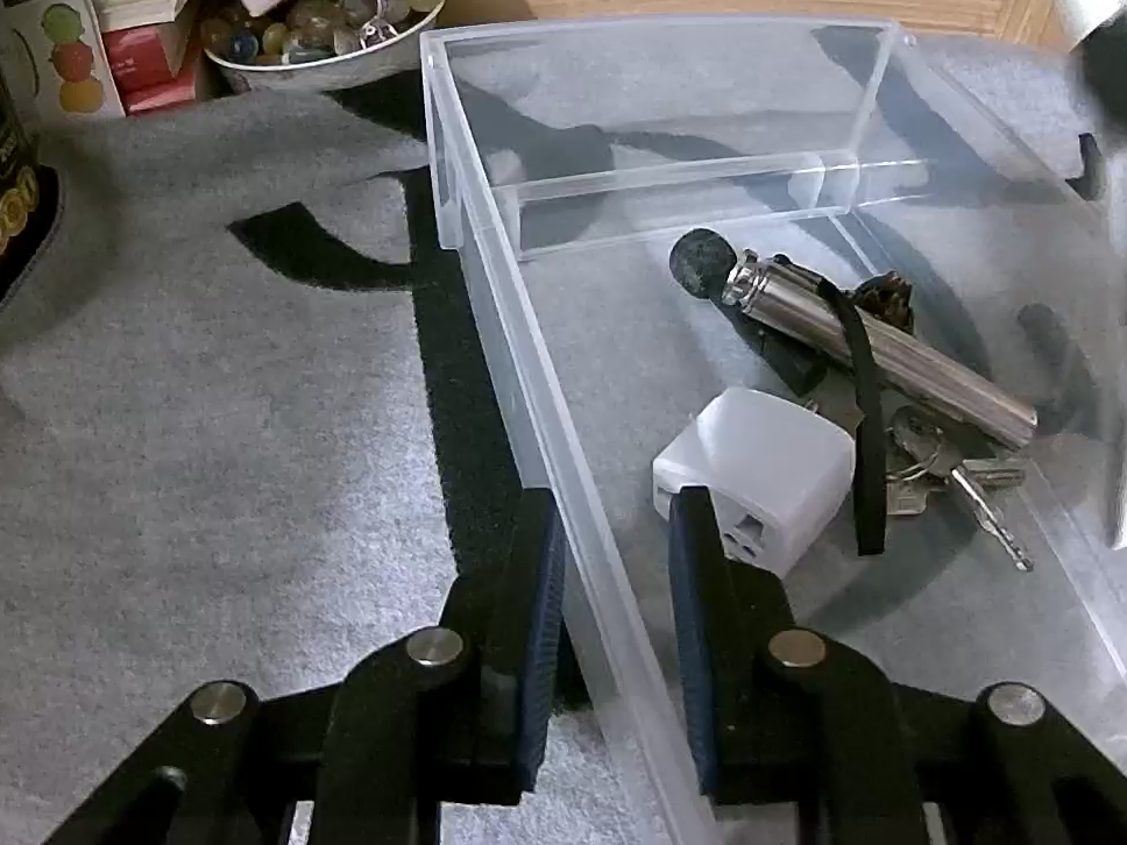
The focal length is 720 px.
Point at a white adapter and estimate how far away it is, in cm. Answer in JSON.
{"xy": [757, 470], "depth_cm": 15.5}
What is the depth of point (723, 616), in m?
0.087
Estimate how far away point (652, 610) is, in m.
0.159
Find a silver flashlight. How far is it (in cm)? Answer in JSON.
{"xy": [942, 378], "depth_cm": 18.5}
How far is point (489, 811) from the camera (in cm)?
12.4
